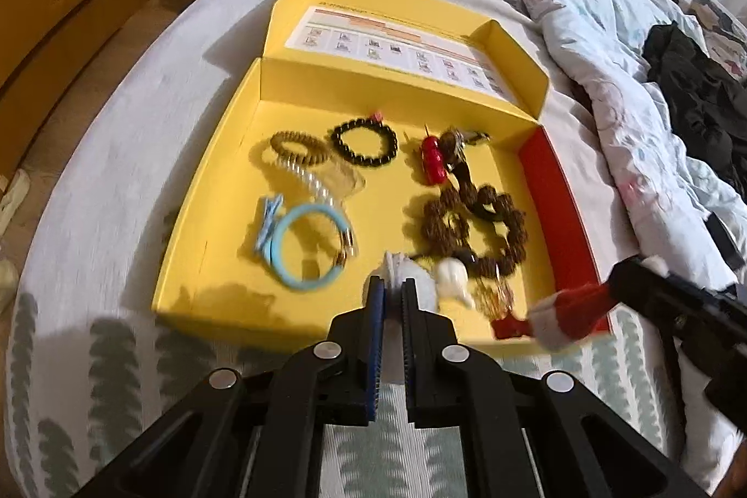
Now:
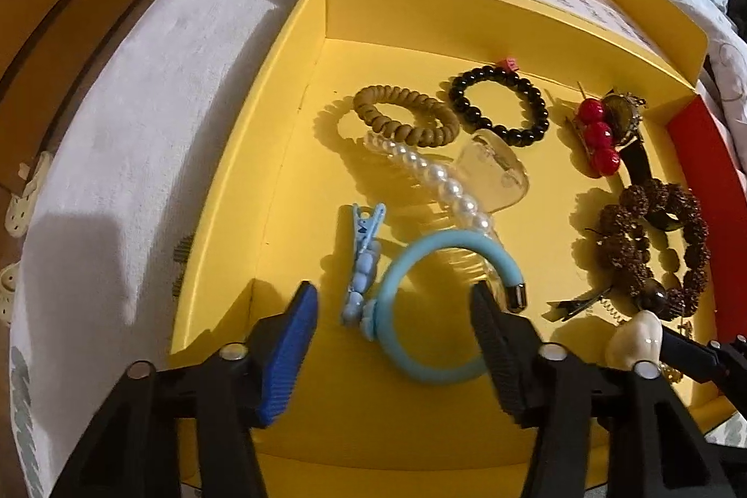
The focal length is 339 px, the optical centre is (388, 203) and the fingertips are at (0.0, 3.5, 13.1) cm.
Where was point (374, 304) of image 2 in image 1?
[270, 243]
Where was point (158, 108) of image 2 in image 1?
[152, 136]
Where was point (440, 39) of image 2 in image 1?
[332, 100]
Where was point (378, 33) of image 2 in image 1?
[292, 97]
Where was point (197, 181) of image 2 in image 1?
[181, 182]
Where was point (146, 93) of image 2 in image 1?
[143, 125]
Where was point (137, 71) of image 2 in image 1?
[135, 110]
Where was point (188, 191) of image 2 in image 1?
[174, 187]
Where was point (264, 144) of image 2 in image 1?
[219, 161]
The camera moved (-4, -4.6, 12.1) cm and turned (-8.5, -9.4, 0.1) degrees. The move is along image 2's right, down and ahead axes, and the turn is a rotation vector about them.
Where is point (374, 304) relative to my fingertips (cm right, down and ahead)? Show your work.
Match in image 1: (270, 243)
Lens distortion: small
Corrected for the turn = (270, 243) rotated by (8.5, 9.4, -0.1) degrees = (330, 192)
Parallax in y = 192 - 304 = -112 px
Pixels from centre = 192 - 203 = -11 px
Depth = (focal length * move down - pixels from centre * move ahead) / parallax = (339 * (-4.6) - (-11) * 12.1) / (-112) = (-1559.4 - (-133.1)) / (-112) = -1426.3 / (-112) = 12.7 cm
Right of the camera ~ -0.6 cm
Down from the camera ~ 4.0 cm
Offset = (right, down, depth) - fingertips = (-0.6, 4.0, 12.7) - (0.0, 3.5, 13.1) = (-0.6, 0.5, -0.4) cm
Would the fingertips close on that exact spot? yes
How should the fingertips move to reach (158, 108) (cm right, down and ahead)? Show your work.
Match in image 1: (152, 136)
Lens distortion: too large to triangulate
Depth ~ 16.3 cm
Right of the camera ~ -13.8 cm
Down from the camera ~ -5.6 cm
Offset = (right, down, depth) - fingertips = (-13.8, -5.6, 16.3) - (0.0, 3.5, 13.1) = (-13.8, -9.1, 3.2) cm
Would the fingertips close on that exact spot? no
